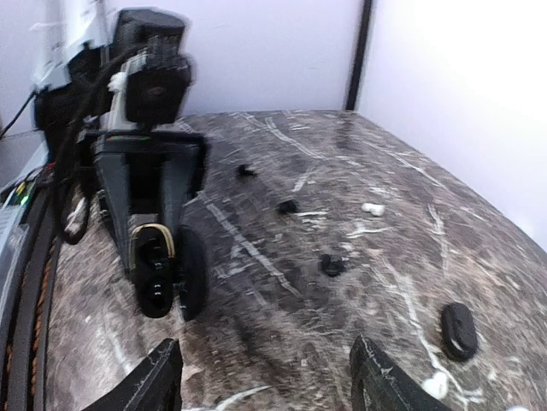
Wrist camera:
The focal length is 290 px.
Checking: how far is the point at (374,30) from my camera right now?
70.0 centimeters

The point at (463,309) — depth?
23.5 centimeters

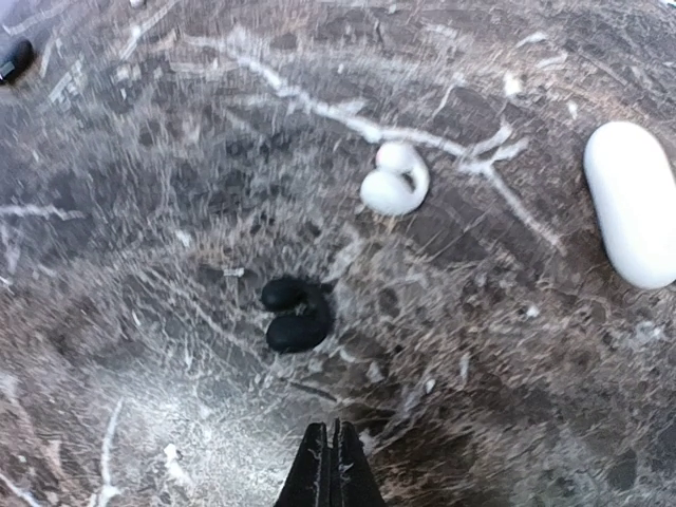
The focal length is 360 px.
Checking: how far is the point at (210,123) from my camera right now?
15.8 centimeters

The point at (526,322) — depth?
11.2 centimeters

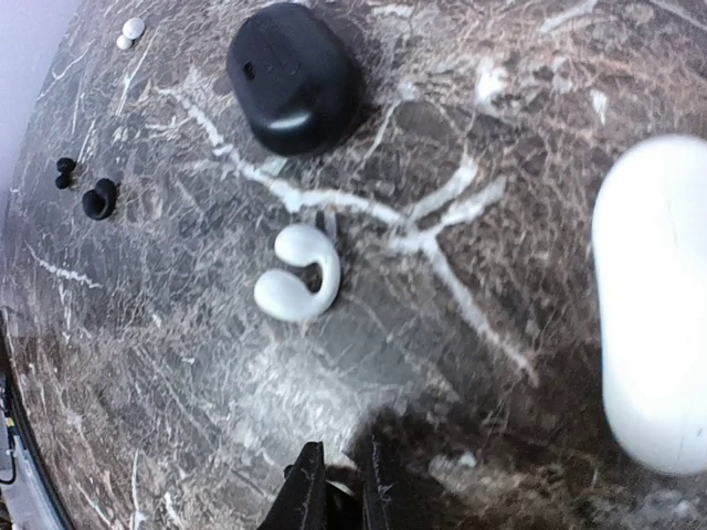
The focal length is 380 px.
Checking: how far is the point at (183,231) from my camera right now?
15.1 centimeters

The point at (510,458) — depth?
7.8 centimeters

